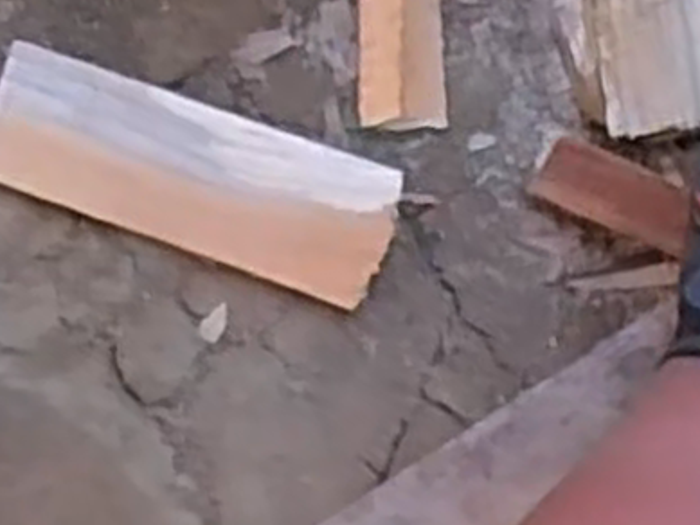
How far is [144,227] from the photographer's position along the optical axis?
23.65 inches

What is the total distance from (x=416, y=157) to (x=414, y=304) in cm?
6.2

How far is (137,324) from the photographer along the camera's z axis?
0.605m

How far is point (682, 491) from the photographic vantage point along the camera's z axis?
350 mm

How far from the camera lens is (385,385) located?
596 mm

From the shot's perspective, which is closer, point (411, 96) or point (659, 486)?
point (659, 486)

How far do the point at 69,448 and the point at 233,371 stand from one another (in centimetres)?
7.8

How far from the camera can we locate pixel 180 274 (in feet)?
1.979

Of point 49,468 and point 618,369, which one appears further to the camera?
point 49,468

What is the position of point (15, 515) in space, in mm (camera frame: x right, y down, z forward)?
(-142, 107, 601)

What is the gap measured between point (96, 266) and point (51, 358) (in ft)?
0.143

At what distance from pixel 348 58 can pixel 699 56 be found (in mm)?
143

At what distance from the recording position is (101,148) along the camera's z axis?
598mm

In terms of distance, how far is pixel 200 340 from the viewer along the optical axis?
1.976 ft

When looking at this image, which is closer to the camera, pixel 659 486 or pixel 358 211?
pixel 659 486

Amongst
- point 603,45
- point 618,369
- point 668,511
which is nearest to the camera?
point 668,511

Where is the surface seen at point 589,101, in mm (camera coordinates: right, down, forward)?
(97, -66, 588)

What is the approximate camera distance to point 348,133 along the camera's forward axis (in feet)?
1.976

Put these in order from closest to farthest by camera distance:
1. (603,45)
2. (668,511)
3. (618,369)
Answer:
(668,511) < (618,369) < (603,45)

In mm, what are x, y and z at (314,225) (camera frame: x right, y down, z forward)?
(-15, -15, 582)

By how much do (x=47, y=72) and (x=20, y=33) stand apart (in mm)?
40

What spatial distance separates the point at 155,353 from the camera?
0.605 m

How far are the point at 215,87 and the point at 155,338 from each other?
0.110m
